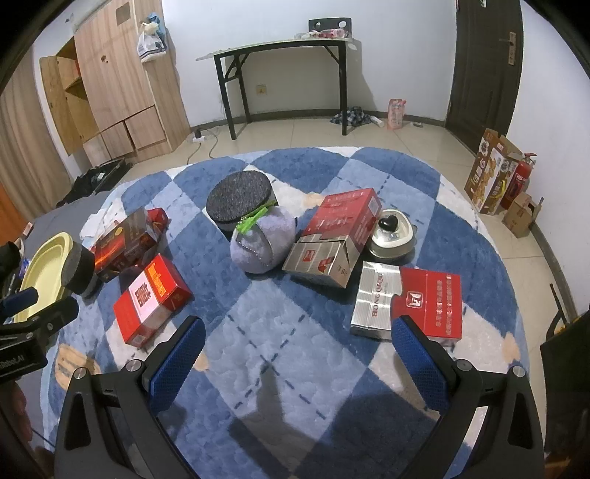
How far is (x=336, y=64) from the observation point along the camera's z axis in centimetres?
124.5

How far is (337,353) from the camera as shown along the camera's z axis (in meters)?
0.16

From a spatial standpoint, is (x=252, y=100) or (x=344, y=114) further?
(x=252, y=100)

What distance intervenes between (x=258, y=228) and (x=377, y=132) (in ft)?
5.11

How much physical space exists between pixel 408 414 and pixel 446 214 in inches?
8.03

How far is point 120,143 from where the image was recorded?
1.28 metres

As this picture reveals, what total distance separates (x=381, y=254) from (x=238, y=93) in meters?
1.88

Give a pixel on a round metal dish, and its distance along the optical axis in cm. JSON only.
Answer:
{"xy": [390, 237], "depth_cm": 17.4}

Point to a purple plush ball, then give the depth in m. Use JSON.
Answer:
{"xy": [261, 240], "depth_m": 0.176}

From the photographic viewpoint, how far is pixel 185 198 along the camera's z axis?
0.942ft

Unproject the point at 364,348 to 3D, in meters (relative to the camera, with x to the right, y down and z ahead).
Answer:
(0.050, 0.074, 0.157)

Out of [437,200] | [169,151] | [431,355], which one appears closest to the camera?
[431,355]

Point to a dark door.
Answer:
(483, 62)

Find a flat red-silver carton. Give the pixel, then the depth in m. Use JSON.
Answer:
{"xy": [407, 300], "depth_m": 0.147}

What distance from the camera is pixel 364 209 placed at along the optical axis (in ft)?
0.55

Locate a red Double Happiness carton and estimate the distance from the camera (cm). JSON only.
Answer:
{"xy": [151, 299], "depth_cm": 18.0}

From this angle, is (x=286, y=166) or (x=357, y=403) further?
(x=286, y=166)

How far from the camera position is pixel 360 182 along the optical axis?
0.26 metres

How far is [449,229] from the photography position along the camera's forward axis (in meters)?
0.20

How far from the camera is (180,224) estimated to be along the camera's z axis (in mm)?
259

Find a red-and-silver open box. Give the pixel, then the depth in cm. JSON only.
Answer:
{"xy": [337, 235], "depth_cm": 16.4}

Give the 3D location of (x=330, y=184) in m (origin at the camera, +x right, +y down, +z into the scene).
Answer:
(0.038, -0.082, 0.261)

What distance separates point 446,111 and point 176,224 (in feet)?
7.07
